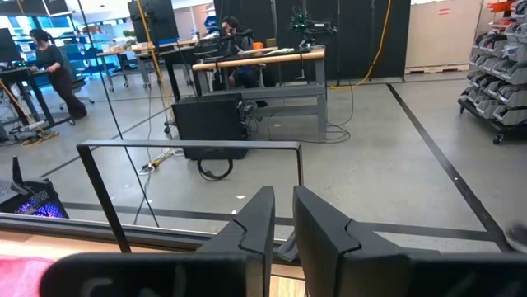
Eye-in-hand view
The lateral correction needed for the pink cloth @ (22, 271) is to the left.
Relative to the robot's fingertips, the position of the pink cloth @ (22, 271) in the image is lower.
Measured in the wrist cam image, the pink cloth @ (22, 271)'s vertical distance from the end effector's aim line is 20.0 cm down.
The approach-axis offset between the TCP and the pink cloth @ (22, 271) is 16.2 cm.
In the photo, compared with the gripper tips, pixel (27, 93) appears higher.
